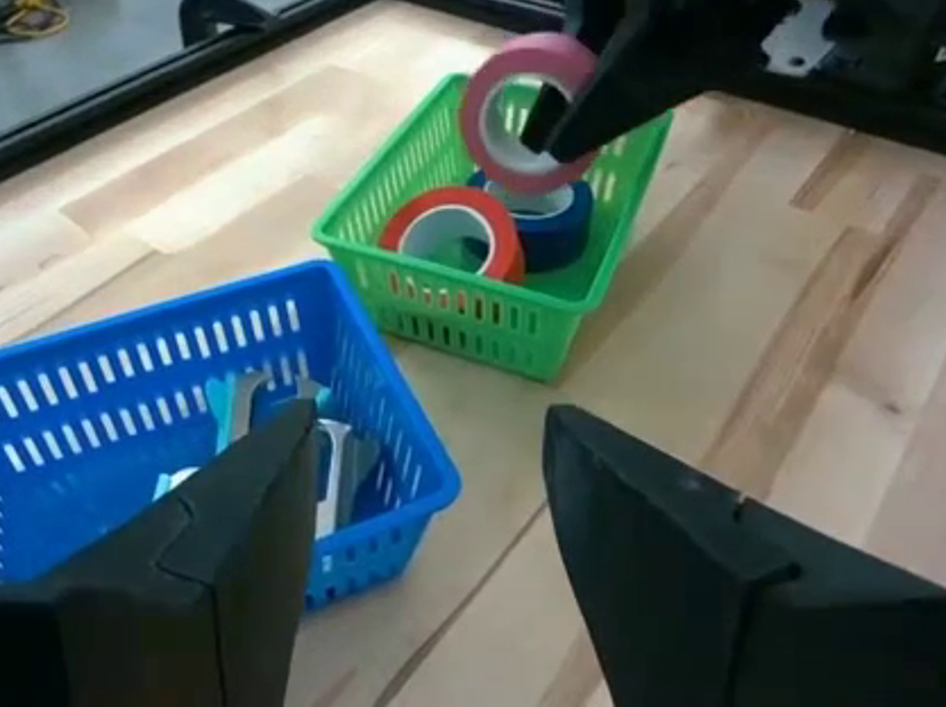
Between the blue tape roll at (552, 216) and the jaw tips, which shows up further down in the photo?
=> In the photo, the jaw tips appear further down.
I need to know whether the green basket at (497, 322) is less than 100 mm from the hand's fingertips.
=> No.
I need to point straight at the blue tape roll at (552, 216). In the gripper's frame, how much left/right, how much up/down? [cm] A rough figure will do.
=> The gripper should go 8 cm to the right and 2 cm down.
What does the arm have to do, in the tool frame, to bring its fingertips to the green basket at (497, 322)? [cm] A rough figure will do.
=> The hand-frame displacement from the fingertips to the green basket at (497, 322) is 4 cm to the right, 5 cm down and 17 cm forward.
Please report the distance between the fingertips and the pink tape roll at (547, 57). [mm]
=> approx 213 mm
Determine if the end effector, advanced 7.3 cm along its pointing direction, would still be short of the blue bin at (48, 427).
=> Yes.
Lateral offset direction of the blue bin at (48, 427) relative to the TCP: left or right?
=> Left, judging by the image.
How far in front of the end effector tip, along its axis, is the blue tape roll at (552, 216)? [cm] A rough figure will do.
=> Close to 23 cm.
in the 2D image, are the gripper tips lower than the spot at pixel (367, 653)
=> No.
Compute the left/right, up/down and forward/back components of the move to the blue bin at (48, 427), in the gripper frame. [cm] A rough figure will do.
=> Measured from the fingertips in the tool frame, the blue bin at (48, 427) lies 13 cm to the left, 8 cm down and 14 cm forward.
